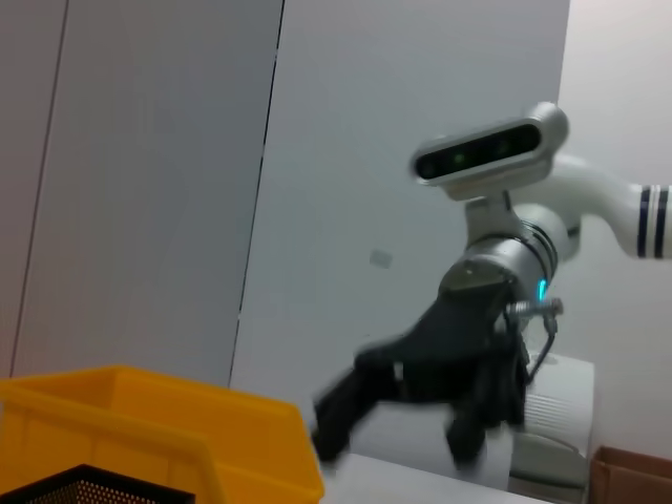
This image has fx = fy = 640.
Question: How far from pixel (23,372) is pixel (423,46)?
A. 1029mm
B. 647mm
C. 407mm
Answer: B

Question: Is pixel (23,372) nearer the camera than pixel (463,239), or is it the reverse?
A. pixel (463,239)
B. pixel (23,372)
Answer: B

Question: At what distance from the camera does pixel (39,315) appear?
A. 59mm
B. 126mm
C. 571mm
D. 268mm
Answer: C

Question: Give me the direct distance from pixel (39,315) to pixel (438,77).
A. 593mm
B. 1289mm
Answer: A

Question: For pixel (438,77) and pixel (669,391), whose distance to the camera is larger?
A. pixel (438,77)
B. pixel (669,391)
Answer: B

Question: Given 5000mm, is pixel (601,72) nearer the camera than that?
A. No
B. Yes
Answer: B

